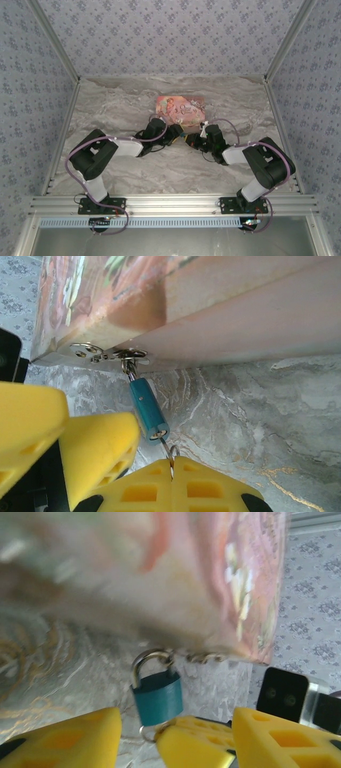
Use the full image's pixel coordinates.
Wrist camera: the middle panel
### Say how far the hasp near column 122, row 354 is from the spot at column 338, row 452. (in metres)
0.098 m

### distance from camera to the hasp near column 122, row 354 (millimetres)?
104 mm

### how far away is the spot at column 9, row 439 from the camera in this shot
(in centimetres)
6.4 cm

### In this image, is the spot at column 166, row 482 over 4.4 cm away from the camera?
yes

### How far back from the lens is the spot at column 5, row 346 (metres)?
0.149 m

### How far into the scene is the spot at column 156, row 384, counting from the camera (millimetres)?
186 mm

